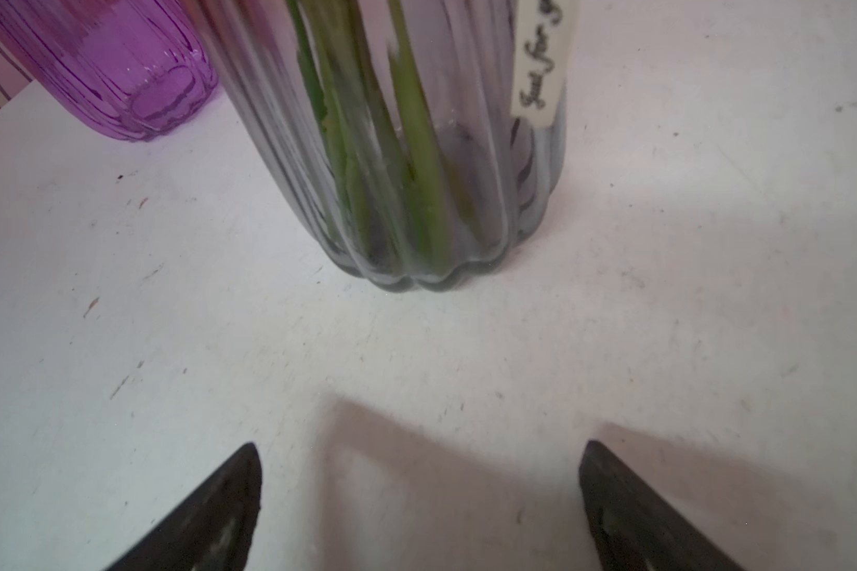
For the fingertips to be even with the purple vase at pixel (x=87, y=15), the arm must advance 17 centimetres.
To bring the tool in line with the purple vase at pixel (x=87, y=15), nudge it left.
